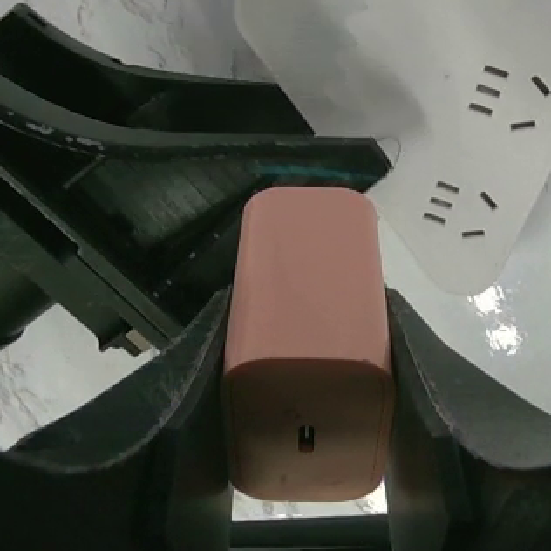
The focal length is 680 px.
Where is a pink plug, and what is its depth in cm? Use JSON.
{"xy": [304, 312], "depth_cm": 10.8}
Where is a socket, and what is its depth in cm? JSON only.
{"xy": [461, 103], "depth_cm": 21.7}
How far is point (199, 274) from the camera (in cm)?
19.8
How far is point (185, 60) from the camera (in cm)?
30.4
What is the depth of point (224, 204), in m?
0.20
